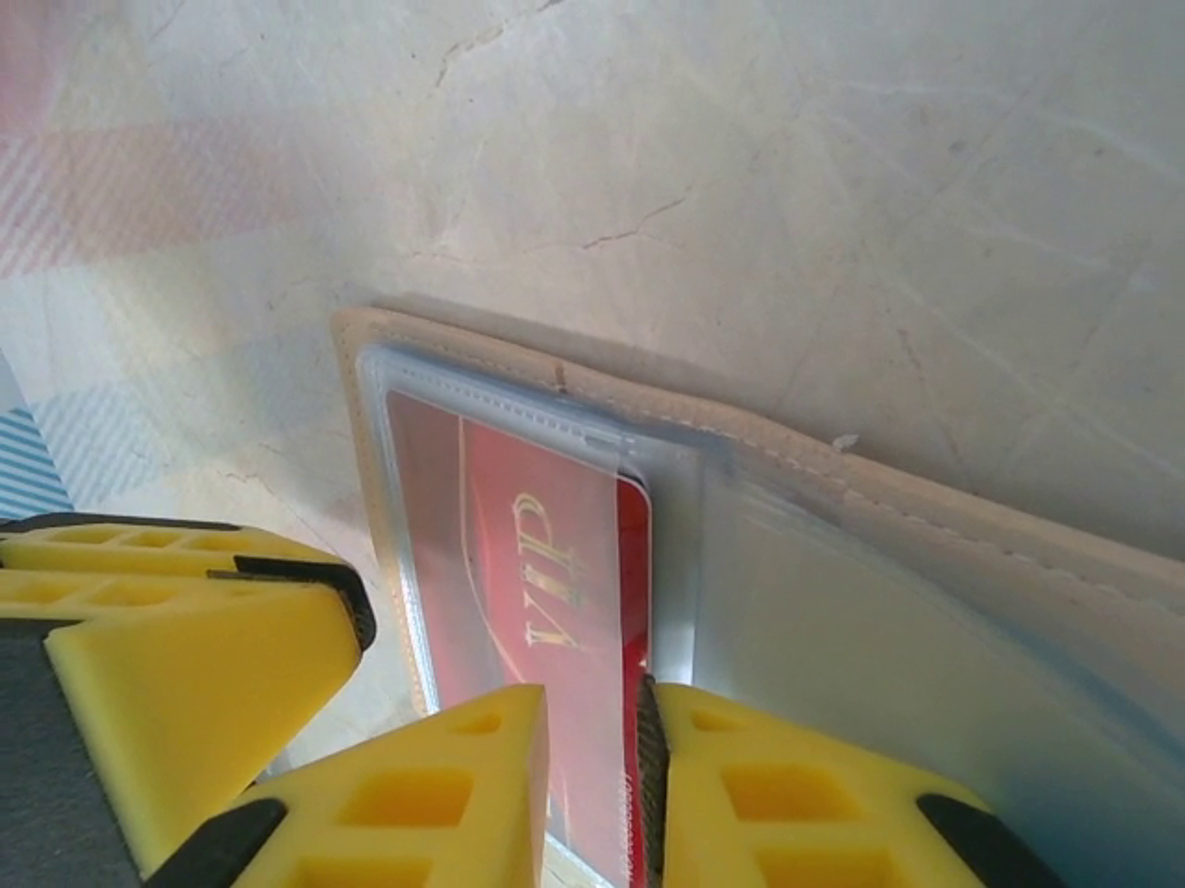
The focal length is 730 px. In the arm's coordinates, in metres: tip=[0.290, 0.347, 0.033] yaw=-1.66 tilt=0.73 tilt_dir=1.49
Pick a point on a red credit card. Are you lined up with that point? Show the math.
Red credit card: at (528, 537)
Going straight down, the gripper lands at: (683, 643)
Gap right in the image ≈ -0.031 m
Gap up in the image ≈ 0.005 m
Image right, in the arm's axes = (cos(yaw), sin(yaw)) = (cos(-1.66), sin(-1.66)) = (-0.089, -0.996)
Image up, in the arm's axes = (-sin(yaw), cos(yaw)) = (0.996, -0.089)
Move = gap right * image right + gap up * image up = -0.031 * (-0.089, -0.996) + 0.005 * (0.996, -0.089) = (0.008, 0.030) m
New position = tip + move = (0.290, 0.347) + (0.008, 0.030) = (0.298, 0.377) m
Length of the move = sqrt(0.008^2 + 0.030^2) = 0.031 m
Lined up (within 0.02 m)? 0.031 >= 0.02, so no
